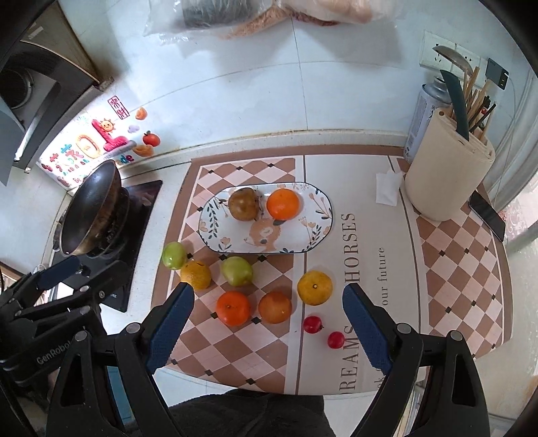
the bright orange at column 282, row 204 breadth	0.06m
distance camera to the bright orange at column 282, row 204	0.38m
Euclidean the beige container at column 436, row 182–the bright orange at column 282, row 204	0.30m
